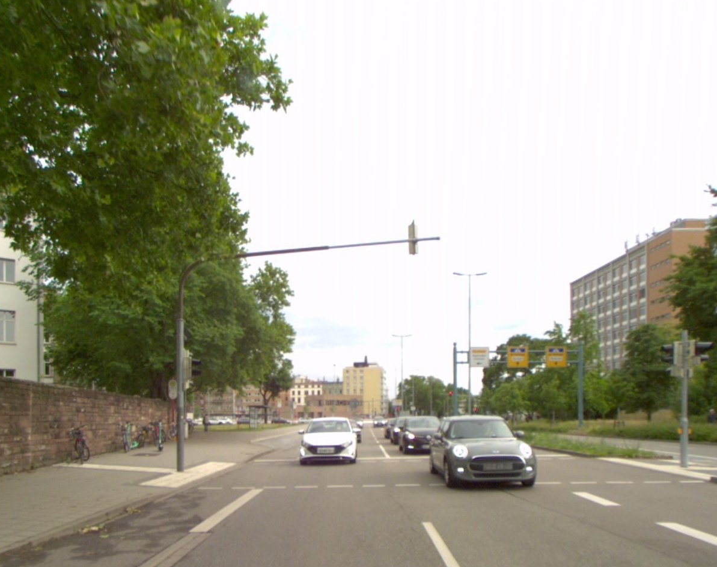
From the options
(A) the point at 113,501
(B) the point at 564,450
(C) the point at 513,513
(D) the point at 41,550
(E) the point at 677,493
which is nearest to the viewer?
(D) the point at 41,550

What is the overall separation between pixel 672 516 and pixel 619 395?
115ft

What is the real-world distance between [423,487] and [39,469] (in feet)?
32.6

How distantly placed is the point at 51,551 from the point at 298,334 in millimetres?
39446

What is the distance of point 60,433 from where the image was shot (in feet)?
47.3

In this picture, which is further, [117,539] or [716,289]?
[716,289]

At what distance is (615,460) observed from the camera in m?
16.7

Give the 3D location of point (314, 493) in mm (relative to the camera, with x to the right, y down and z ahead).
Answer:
(-958, 4385, 10905)

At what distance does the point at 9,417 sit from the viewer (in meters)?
11.8

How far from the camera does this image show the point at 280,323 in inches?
1665

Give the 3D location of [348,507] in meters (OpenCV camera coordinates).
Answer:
(-0.19, 3.91, 9.07)

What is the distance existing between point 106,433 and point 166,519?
11930 millimetres

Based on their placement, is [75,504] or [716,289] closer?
[75,504]

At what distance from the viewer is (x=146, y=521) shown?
7948 mm

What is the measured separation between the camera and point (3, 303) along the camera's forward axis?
1222 inches

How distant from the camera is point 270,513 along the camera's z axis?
333 inches

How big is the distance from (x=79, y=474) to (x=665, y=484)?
13.8 meters

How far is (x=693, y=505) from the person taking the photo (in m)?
9.17

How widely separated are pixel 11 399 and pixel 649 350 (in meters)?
62.2

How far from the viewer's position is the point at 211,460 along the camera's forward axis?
58.5 ft

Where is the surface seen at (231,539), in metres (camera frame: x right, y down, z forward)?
(-1.72, 3.38, 6.66)

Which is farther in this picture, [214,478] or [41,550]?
[214,478]

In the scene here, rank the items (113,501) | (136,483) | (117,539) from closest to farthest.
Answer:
(117,539)
(113,501)
(136,483)
